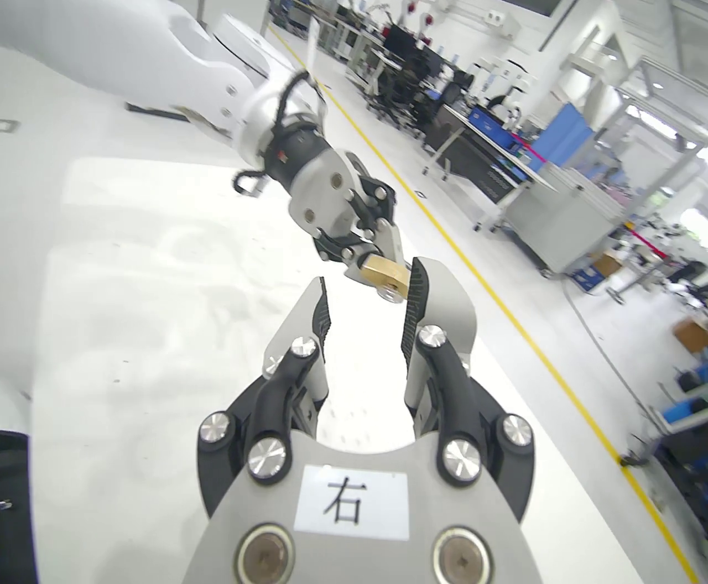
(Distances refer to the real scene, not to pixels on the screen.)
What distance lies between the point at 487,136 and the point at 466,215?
84.2 cm

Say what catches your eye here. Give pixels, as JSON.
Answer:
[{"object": "keyhole", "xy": [393, 293]}]

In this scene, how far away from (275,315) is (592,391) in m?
2.498

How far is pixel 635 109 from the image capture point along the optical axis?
88.60 inches

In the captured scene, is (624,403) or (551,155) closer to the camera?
(624,403)

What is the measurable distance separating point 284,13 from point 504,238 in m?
6.073

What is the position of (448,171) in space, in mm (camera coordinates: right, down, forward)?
(1243, -1527, 3736)

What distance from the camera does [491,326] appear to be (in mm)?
1886

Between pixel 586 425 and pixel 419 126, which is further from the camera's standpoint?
pixel 419 126

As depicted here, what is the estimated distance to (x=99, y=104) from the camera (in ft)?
5.170

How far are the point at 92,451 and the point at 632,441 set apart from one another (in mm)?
2765

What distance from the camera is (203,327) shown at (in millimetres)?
314

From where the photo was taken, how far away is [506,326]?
1965 mm

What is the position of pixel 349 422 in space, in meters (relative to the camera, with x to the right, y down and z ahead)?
(-0.013, 0.171, 0.308)

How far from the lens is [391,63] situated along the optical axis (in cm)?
423.1

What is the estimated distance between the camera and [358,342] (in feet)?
1.278

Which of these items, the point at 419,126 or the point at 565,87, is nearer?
the point at 419,126

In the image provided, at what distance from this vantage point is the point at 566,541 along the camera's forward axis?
31.2 centimetres
